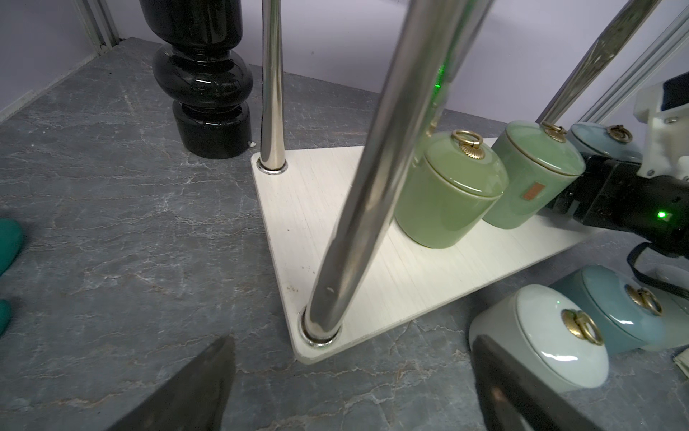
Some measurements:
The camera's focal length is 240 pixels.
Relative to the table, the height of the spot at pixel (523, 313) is 7.9 cm.
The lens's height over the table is 23.7 cm.
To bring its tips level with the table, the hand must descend 13.5 cm.
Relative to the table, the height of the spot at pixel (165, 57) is 10.5 cm.
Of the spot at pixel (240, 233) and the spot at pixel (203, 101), the spot at pixel (203, 101) is higher.
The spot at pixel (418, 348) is 0.0 cm above the table.
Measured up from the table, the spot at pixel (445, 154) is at 14.5 cm.
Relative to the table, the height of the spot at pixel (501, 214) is 8.1 cm.
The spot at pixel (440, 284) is 6.5 cm above the table.
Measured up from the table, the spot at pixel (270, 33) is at 17.9 cm.
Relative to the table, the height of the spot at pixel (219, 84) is 9.4 cm.
